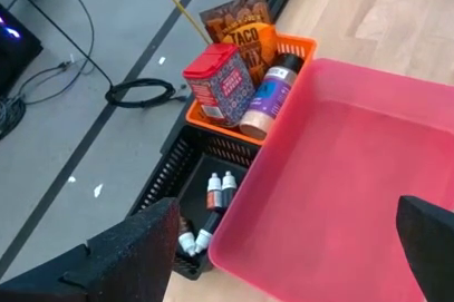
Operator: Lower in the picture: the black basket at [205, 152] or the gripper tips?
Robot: the gripper tips
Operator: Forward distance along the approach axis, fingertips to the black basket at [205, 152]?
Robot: ~33.6 cm
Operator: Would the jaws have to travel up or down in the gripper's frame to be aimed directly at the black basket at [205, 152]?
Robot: down
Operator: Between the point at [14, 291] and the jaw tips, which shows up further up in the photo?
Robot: the jaw tips
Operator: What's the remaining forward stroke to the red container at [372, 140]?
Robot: ~29.8 cm
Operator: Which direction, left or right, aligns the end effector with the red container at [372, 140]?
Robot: right
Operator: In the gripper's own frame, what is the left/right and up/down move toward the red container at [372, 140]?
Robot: right by 12.7 cm, then down by 8.1 cm
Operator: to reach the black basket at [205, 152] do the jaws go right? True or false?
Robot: false
